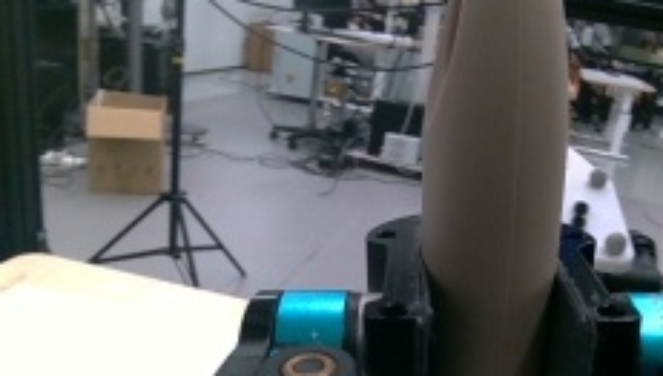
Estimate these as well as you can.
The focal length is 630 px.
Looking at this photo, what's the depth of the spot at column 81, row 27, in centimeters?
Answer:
The camera is 350.5 centimeters from the spot at column 81, row 27.
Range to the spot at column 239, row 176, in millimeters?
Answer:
Roughly 3167 millimeters from the viewpoint.
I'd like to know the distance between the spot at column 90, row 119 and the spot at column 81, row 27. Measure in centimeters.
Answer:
Close to 121.0 centimeters.
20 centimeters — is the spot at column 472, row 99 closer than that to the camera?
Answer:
yes
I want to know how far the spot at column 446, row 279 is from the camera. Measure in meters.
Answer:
About 0.086 meters from the camera.
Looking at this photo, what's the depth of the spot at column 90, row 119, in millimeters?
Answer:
Roughly 2510 millimeters.
